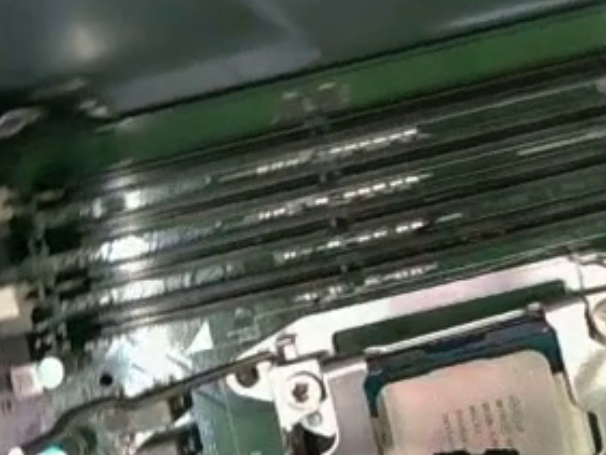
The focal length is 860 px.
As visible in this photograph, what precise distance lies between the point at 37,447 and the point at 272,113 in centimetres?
9.2

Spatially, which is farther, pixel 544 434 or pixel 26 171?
pixel 26 171

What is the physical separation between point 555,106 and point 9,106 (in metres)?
0.114

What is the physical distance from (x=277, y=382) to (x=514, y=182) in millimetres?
69

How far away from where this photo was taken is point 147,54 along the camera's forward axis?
15.2cm

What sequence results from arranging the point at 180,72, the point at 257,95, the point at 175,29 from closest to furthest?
the point at 175,29 → the point at 180,72 → the point at 257,95

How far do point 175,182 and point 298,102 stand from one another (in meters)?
0.033

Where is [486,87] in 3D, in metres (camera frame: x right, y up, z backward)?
(0.041, 0.031, -0.186)

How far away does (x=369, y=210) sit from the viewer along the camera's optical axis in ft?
0.633

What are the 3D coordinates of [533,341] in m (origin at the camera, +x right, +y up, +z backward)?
(0.051, -0.025, -0.186)

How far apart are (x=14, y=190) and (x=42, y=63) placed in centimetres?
5.6

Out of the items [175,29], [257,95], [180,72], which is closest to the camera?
[175,29]

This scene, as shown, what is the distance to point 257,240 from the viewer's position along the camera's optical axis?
0.649ft

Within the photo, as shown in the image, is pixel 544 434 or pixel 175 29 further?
pixel 544 434

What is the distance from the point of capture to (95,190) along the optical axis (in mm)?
202

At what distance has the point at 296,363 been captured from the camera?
0.195m

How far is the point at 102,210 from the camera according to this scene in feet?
0.661

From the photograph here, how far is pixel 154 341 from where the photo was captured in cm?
20.4

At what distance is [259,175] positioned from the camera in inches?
7.73

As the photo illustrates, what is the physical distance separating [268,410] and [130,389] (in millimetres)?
32

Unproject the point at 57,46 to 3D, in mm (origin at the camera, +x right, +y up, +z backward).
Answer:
(-37, 27, -133)

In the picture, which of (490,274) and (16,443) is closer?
(490,274)

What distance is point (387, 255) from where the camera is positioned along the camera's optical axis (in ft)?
0.634
